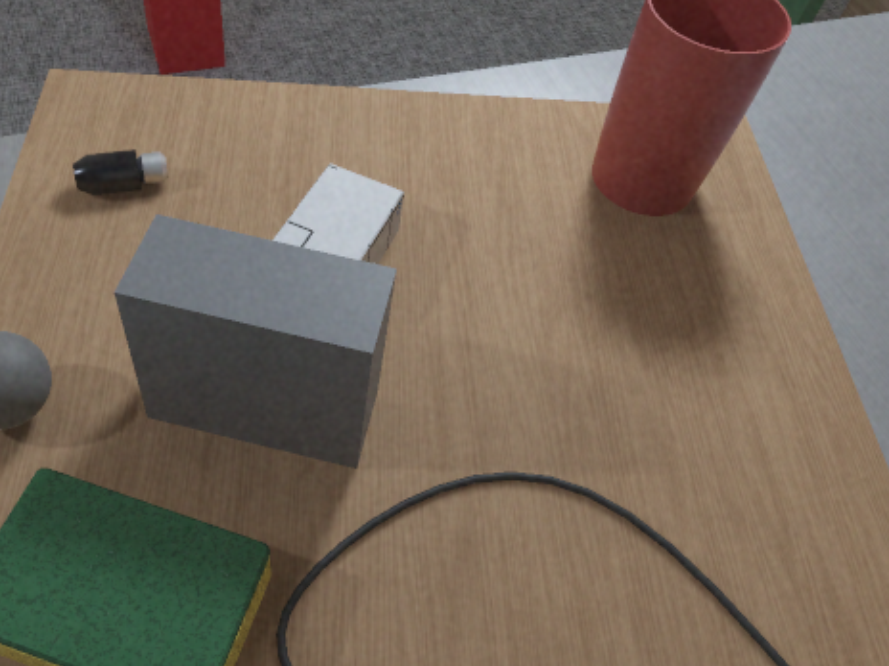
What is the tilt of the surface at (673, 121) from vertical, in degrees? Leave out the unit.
2
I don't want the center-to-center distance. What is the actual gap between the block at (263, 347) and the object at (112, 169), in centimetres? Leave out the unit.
9.5
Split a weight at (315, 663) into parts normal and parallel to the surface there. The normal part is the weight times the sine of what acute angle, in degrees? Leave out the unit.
90
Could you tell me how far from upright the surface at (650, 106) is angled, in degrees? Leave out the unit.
2
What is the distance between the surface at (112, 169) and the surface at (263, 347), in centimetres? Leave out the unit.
17.5
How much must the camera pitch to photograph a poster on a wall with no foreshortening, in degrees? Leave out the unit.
53
